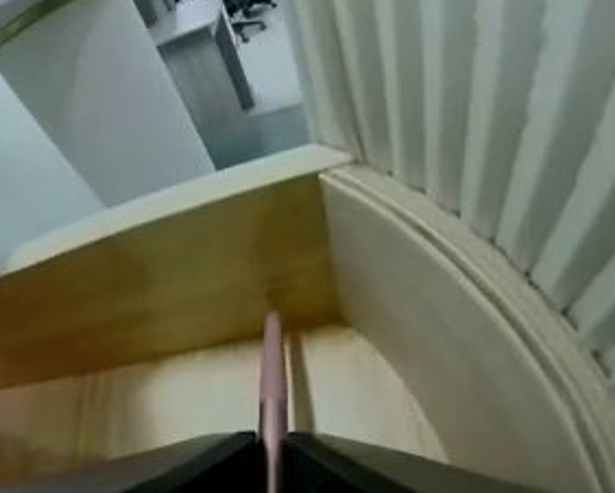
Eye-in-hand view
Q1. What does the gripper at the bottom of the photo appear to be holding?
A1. A slim pink stick-like object

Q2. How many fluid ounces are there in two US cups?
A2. There are 16 US fluid ounces in two US cups.

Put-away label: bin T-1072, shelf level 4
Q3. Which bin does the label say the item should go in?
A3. T-1072

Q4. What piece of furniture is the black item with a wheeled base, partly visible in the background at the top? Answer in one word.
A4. Chair

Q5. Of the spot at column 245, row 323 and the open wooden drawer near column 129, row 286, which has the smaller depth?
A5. the open wooden drawer near column 129, row 286

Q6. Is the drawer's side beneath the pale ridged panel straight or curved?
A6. Curved

